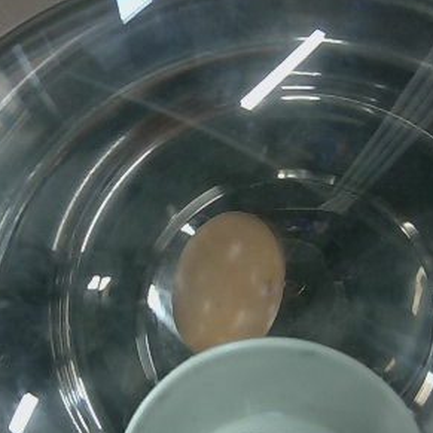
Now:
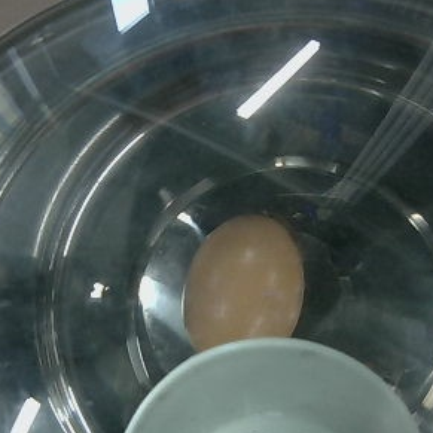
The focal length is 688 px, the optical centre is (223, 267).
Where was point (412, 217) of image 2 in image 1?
[404, 226]
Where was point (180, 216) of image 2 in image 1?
[186, 224]
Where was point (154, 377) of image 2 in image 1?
[160, 374]
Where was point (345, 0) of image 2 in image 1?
[342, 26]
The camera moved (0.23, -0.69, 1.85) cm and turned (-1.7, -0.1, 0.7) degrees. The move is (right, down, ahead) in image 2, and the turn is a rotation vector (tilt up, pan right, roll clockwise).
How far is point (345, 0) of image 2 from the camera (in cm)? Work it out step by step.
Same point in image 1: (342, 26)
Lens distortion: small
With the camera's turn undone = (342, 26) rotated by (1.7, 0.1, -0.7) degrees = (341, 1)
Disparity in x = 341 - 345 = -4 px, too small to triangulate
Depth ≈ 18.3 cm
